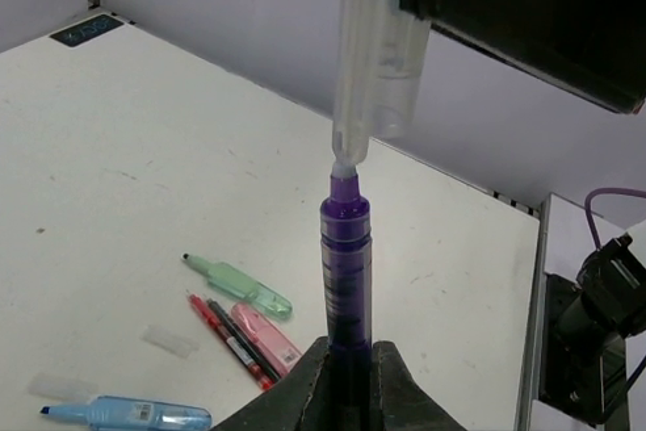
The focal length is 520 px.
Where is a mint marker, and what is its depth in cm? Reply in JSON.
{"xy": [231, 281], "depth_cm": 48.6}
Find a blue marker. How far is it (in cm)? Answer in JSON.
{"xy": [117, 414], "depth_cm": 37.4}
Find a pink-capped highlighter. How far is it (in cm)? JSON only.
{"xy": [281, 354], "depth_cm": 45.4}
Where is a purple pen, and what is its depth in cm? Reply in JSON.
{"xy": [345, 210], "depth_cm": 9.5}
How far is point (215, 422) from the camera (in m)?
0.409
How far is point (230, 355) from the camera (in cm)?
45.0
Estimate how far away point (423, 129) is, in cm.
77.8
